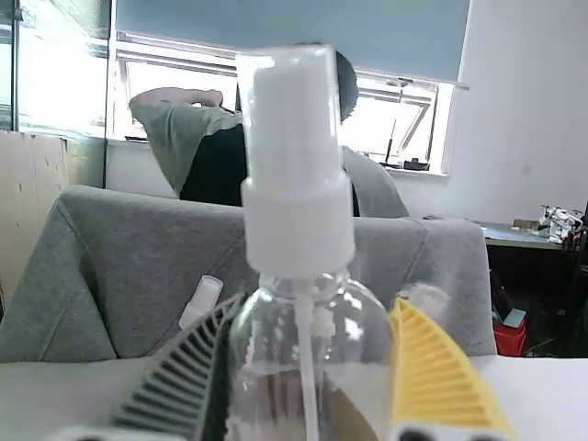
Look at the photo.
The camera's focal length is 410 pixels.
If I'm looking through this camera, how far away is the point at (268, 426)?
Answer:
12.5 cm
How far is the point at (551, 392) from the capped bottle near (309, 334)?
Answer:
46.9 cm
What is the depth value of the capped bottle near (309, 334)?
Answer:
12.0 cm
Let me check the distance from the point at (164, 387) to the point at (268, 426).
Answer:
3.3 cm
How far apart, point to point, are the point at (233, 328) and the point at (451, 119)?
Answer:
275.7 cm
